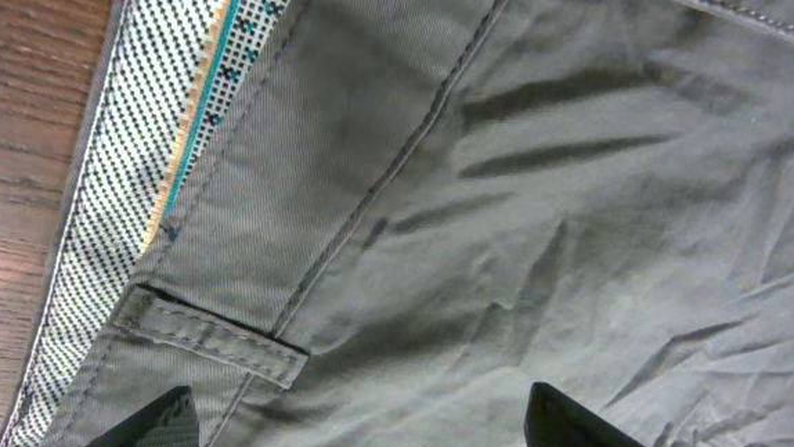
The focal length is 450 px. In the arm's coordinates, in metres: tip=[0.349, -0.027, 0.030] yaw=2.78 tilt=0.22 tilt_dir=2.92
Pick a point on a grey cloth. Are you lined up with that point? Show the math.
Grey cloth: pixel (488, 213)
Where the gripper would land: (331, 305)
Gap right in the picture ≈ 0.047 m
Gap up in the picture ≈ 0.025 m
Picture right, in the arm's axes = (cos(yaw), sin(yaw)) = (cos(2.78), sin(2.78)) = (-0.935, 0.354)
Picture up, in the arm's axes = (-sin(yaw), cos(yaw)) = (-0.354, -0.935)
Move = gap right × picture right + gap up × picture up = 0.047 × (-0.935, 0.354) + 0.025 × (-0.354, -0.935) = (-0.053, -0.007) m
Goal = tip + move = (0.349, -0.027) + (-0.053, -0.007) = (0.296, -0.034) m
Distance to move = √((-0.053)² + (-0.007)²) = 0.053 m
Lined up (within 0.02 m)? 0.053 ≥ 0.02, so no
